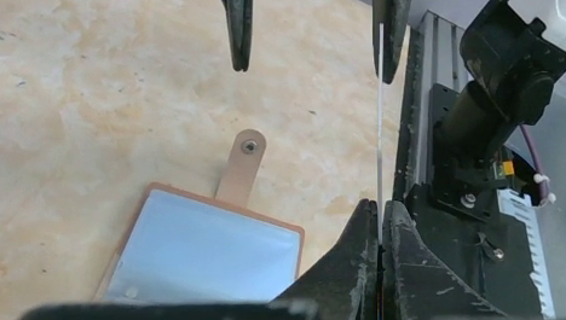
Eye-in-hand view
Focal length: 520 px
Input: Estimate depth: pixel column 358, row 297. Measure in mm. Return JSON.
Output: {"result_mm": 80}
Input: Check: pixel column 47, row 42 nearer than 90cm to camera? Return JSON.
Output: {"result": true}
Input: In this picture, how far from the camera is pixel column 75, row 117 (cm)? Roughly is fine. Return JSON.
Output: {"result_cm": 37}
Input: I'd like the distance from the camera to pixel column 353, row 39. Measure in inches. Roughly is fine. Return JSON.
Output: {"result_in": 24}
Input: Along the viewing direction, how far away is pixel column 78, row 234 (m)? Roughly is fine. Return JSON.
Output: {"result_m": 0.31}
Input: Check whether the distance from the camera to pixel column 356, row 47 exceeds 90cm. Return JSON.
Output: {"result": false}
